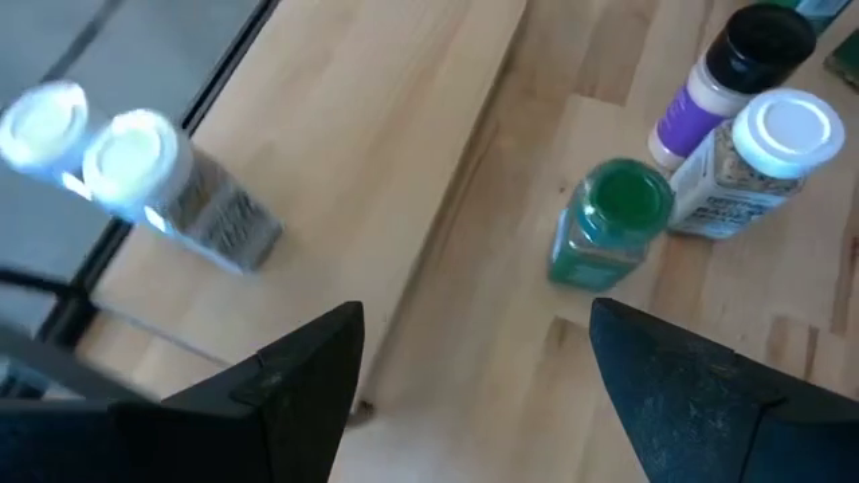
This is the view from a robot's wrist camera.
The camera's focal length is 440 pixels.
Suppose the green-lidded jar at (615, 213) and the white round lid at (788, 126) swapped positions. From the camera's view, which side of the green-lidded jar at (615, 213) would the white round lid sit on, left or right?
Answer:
left
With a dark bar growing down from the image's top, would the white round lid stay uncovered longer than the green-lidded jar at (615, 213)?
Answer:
no
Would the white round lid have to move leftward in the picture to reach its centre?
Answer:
yes
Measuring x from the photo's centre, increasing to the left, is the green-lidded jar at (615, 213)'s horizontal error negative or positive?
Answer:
negative
